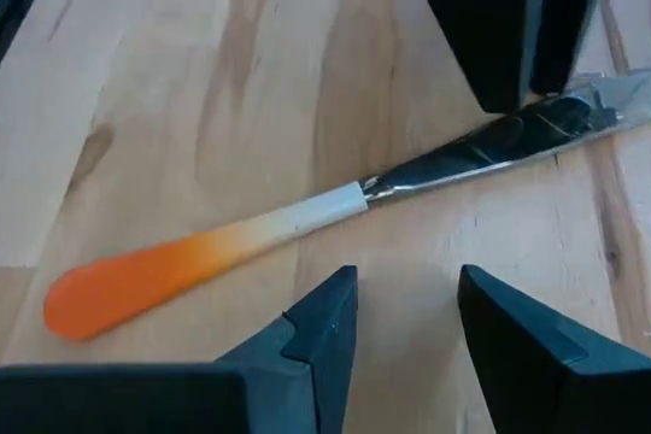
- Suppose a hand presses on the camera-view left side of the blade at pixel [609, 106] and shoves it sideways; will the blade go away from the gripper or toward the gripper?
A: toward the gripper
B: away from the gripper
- B
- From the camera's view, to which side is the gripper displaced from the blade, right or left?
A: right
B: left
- B
